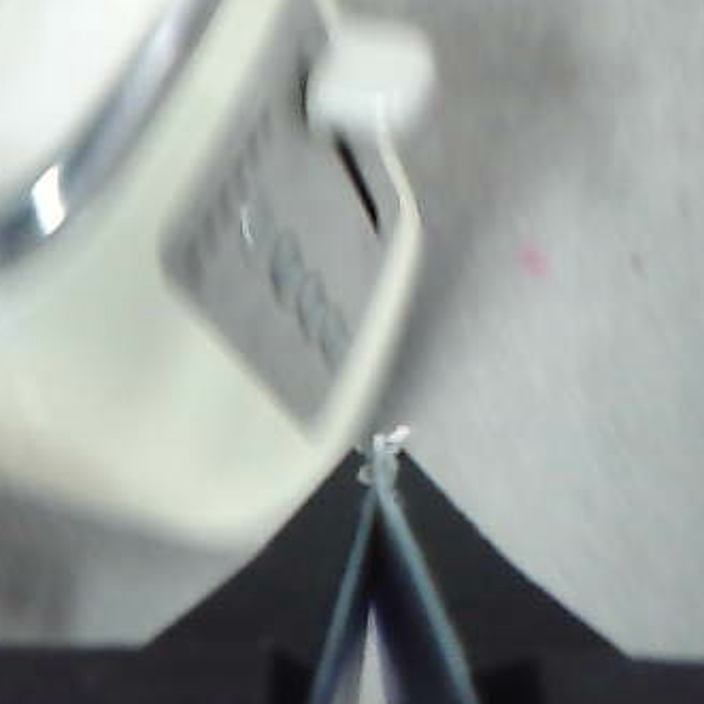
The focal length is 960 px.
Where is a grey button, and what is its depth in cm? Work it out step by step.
Pixel: (288, 269)
Opposite edges: (287, 230), (287, 305)
Apparent size = 305 - 230 = 75 px
Physical size ≈ 2.1 cm
Distance = focal length · physical size / apparent size = 960 · 2.1 / 75 = 26.9 cm
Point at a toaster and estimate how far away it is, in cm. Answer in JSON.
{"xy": [94, 258], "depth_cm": 19.2}
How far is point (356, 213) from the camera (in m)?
0.282
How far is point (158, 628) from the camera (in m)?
0.324
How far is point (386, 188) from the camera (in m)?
0.300
